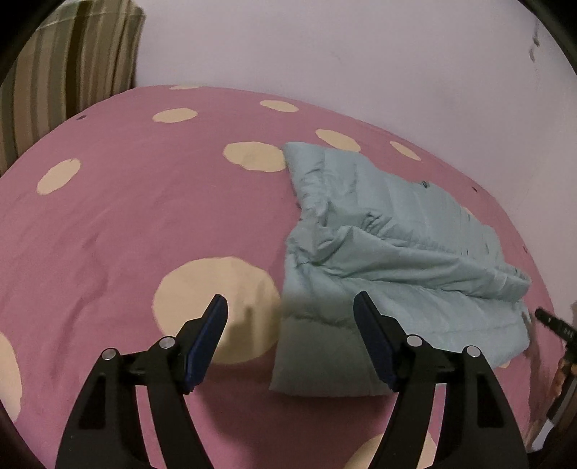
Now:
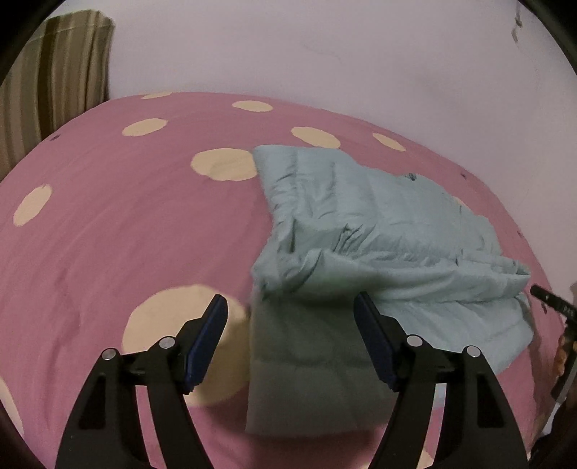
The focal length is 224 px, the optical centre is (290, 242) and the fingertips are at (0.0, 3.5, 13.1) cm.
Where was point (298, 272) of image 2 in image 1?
[331, 243]
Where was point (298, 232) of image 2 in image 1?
[330, 212]
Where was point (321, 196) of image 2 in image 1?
[344, 190]
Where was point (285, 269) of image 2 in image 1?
[320, 239]
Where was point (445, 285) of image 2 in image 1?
[451, 271]
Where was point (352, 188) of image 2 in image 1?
[371, 187]
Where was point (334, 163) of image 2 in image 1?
[355, 164]
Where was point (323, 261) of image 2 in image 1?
[352, 236]
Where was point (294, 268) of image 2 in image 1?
[328, 239]
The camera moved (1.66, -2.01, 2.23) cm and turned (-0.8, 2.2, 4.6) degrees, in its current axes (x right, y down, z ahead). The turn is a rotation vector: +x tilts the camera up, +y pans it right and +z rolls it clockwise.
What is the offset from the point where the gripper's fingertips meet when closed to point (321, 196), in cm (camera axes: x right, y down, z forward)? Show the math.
Match in image 1: (344, 190)
Lens distortion: too large to triangulate
Depth by eye ≈ 24.5 cm
Right of the camera = (x - centre x) · depth / focal length = (321 - 290) · 24.5 / 224 = 3.4 cm
Down from the camera = (y - centre y) · depth / focal length = (196 - 242) · 24.5 / 224 = -5.0 cm
From the fingertips = (right, down, depth) - fingertips = (3.4, -5.0, 24.5) - (0.0, 3.5, 13.1) = (3.4, -8.5, 11.4) cm
Would the fingertips close on that exact spot? no
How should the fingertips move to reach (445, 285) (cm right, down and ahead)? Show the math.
Match in image 1: (451, 271)
Lens distortion: too large to triangulate
Depth by eye ≈ 18.7 cm
Right of the camera ≈ 16.0 cm
Down from the camera ≈ 4.5 cm
From the fingertips = (right, down, depth) - fingertips = (16.0, 4.5, 18.7) - (0.0, 3.5, 13.1) = (16.0, 1.0, 5.6) cm
Would the fingertips close on that exact spot? no
